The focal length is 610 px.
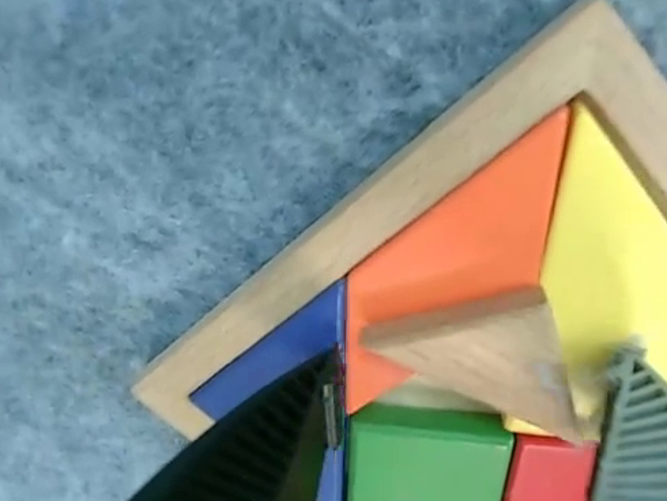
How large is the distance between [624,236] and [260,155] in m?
0.068

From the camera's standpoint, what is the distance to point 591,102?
0.098 m

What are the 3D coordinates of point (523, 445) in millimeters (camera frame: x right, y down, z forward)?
(41, 42, 129)

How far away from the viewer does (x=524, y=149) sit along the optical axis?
103mm

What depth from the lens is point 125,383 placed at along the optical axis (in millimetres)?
148

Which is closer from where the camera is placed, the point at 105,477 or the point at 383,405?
the point at 383,405

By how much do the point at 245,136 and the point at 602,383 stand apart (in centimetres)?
8.5

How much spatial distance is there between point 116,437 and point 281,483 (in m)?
0.079

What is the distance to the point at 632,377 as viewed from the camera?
0.104 m

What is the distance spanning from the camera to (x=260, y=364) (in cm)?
13.0

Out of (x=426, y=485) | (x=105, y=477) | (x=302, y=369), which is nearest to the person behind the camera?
(x=302, y=369)

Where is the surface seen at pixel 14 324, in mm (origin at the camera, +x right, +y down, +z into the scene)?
(-73, 17, 144)

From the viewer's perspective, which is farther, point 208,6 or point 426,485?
point 426,485

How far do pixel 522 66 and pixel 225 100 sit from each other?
0.171 ft

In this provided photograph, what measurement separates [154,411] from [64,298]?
0.114ft

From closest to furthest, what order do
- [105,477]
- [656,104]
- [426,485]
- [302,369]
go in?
1. [656,104]
2. [302,369]
3. [426,485]
4. [105,477]

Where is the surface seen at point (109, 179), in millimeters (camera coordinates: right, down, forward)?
(-44, -14, 124)

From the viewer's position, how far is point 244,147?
118 mm

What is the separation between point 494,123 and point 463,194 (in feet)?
0.043

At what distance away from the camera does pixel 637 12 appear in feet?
0.325

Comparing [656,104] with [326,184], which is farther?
[326,184]

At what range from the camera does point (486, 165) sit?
0.106m

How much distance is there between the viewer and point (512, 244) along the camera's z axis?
11.1cm
